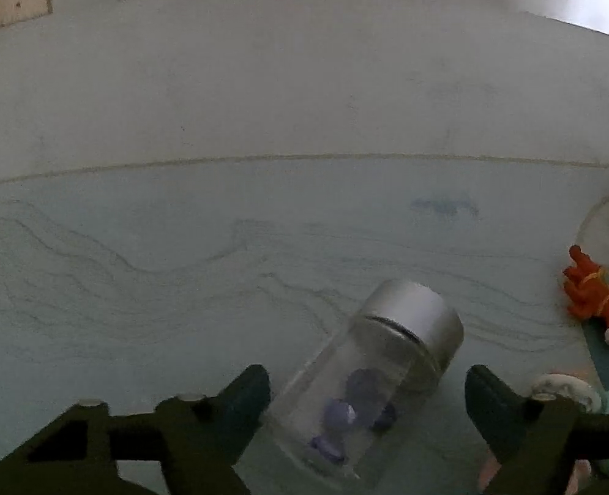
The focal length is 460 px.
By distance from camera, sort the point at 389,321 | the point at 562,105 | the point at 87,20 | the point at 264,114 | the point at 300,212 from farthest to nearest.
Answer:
the point at 87,20, the point at 562,105, the point at 264,114, the point at 300,212, the point at 389,321

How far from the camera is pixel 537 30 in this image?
1.382 ft

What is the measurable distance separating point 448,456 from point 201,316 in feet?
0.366

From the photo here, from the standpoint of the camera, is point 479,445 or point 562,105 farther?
point 562,105

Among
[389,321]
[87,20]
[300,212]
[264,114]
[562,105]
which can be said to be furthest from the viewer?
[87,20]

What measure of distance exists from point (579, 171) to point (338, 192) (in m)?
0.162

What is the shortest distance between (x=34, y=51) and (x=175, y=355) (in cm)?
37.8

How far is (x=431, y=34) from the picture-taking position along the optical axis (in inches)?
14.93

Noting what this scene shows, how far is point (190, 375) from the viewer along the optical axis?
17.0cm

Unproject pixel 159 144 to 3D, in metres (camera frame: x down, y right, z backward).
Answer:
(-0.061, -0.087, -0.262)

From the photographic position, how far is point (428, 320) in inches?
5.55

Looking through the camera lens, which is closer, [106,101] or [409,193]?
[409,193]

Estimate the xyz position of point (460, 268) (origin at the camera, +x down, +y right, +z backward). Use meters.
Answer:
(0.010, 0.071, -0.204)

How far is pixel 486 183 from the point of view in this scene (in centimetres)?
24.4

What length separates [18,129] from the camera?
11.14 inches

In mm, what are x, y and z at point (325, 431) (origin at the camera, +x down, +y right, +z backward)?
(51, 5, -122)

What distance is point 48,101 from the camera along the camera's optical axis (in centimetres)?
30.5

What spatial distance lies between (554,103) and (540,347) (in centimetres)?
22.9

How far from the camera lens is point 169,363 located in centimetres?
17.3

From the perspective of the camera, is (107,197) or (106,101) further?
(106,101)

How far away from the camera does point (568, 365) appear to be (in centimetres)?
16.9

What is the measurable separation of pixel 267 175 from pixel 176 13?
0.897 ft

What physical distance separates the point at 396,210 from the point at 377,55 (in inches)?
6.88
